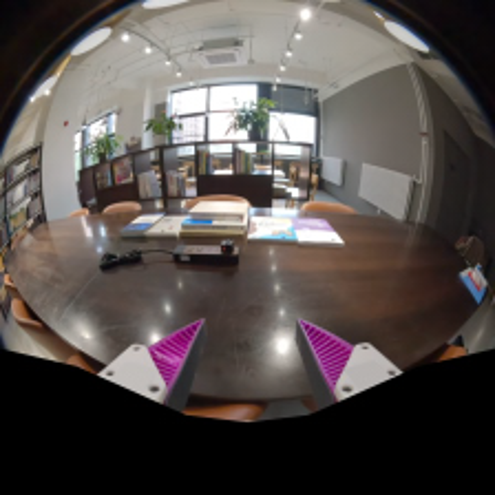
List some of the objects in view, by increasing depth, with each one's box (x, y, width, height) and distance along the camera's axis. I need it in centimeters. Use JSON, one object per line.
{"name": "black power strip", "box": [172, 245, 67, 20], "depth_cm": 60.1}
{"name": "blue and white book", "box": [181, 214, 66, 16], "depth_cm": 77.7}
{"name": "stack of books", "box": [181, 201, 69, 35], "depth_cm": 79.8}
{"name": "blue and white book", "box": [122, 212, 42, 24], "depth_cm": 81.4}
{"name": "purple and white book", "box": [292, 219, 53, 28], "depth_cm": 81.8}
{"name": "blue and white book", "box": [247, 217, 51, 26], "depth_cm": 83.0}
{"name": "orange chair", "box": [301, 201, 57, 13], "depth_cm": 119.2}
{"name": "orange chair", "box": [102, 201, 39, 13], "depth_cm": 123.6}
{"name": "green potted plant", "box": [225, 97, 51, 44], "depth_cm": 165.2}
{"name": "green potted plant", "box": [146, 110, 37, 34], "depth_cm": 178.2}
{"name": "white radiator", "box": [358, 164, 55, 57], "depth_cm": 239.4}
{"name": "white radiator", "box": [320, 157, 25, 29], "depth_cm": 478.6}

